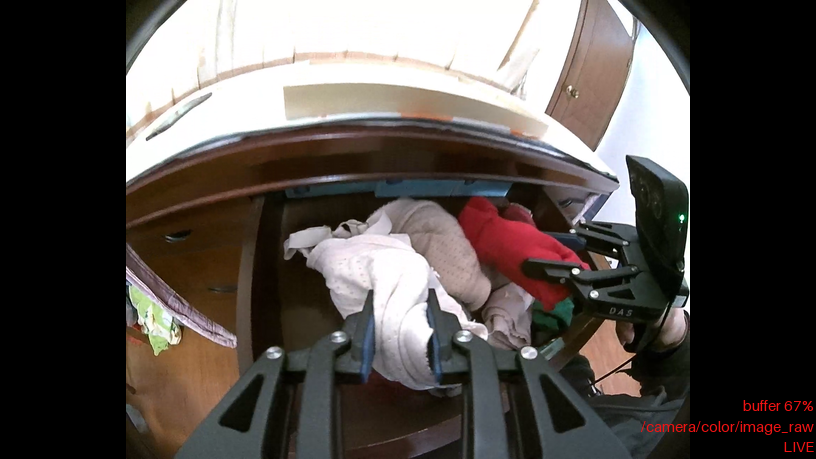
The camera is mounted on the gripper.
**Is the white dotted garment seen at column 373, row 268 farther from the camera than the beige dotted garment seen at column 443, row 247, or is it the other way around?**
the beige dotted garment

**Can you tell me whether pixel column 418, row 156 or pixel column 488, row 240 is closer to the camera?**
pixel column 418, row 156

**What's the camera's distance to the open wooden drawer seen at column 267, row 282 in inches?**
6.0 inches

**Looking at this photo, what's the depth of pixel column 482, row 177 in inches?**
8.3 inches

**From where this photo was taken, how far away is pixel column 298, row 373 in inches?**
2.4 inches

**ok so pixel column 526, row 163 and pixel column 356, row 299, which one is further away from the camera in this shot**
pixel column 526, row 163

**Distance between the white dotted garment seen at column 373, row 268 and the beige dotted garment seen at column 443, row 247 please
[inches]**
3.9 inches

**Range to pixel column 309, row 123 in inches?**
4.6 inches

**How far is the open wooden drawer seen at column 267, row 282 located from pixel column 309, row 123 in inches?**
5.0 inches

